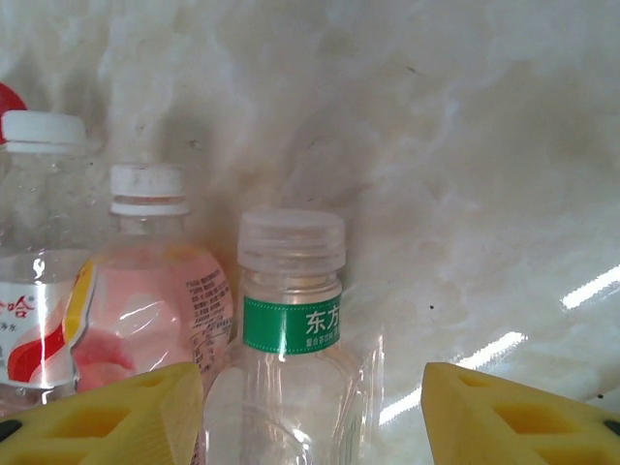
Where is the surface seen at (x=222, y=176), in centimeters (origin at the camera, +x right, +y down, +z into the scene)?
(-4.3, -2.9, 18.6)

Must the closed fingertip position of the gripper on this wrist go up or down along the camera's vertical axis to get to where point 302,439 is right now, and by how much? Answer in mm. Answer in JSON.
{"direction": "down", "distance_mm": 68}

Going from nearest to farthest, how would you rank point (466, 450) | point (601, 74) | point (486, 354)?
point (466, 450)
point (601, 74)
point (486, 354)

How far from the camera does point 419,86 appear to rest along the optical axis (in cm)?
14.9

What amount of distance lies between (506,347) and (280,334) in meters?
0.09

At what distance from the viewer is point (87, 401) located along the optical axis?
0.07 metres

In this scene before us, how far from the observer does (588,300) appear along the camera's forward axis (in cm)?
14.1

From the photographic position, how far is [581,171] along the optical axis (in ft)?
0.44

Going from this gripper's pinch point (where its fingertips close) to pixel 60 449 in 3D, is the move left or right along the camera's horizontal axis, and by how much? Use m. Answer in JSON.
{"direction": "left", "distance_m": 0.039}

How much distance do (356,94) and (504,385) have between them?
0.12m

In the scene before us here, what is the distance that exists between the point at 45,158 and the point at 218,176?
0.252 feet

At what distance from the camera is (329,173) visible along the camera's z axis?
0.17 meters

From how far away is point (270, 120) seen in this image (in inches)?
6.81

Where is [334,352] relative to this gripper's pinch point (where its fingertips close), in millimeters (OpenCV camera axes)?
(11, 19, 86)

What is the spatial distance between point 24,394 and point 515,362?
0.702 feet

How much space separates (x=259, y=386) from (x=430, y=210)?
0.12 metres

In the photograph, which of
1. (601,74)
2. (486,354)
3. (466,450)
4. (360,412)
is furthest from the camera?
(360,412)

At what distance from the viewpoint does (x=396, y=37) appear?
0.490 feet

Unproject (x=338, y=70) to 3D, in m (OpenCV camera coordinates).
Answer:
(0.012, -0.070, 0.159)

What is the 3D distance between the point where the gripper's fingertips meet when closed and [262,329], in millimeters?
45

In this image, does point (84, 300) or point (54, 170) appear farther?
point (54, 170)

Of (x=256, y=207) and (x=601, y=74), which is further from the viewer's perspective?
(x=256, y=207)

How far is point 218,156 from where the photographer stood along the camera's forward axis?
18.5 cm

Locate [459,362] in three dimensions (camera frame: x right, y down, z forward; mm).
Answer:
(63, 53, 160)

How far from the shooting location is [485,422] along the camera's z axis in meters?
0.06

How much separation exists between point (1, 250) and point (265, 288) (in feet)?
0.39

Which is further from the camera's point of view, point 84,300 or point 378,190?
point 378,190
